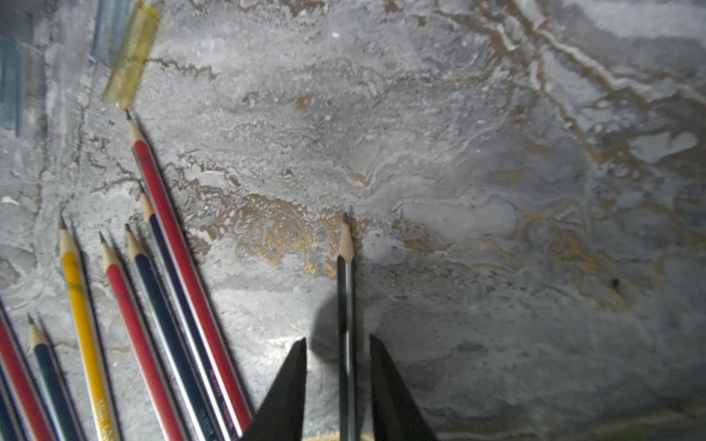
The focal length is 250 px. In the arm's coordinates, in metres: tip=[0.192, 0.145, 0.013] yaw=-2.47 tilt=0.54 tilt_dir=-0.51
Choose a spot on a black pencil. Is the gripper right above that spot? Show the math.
Black pencil: pixel (346, 305)
Where the gripper would land: (347, 347)
Offset right in the image ≈ -0.001 m
Offset up in the image ≈ 0.017 m
Image right, in the arm's axes = (cos(yaw), sin(yaw)) = (cos(-2.47), sin(-2.47)) = (-0.783, -0.622)
Image up, in the arm's axes = (-sin(yaw), cos(yaw)) = (0.622, -0.783)
Move = offset right × image right + offset up × image up = -0.001 × (-0.783, -0.622) + 0.017 × (0.622, -0.783) = (0.011, -0.013) m
Goal = tip + move = (0.192, 0.145) + (0.011, -0.013) = (0.203, 0.132) m
Distance to move = √(0.011² + (-0.013)²) = 0.017 m
Lined up (within 0.02 m)? 0.017 < 0.02, so yes
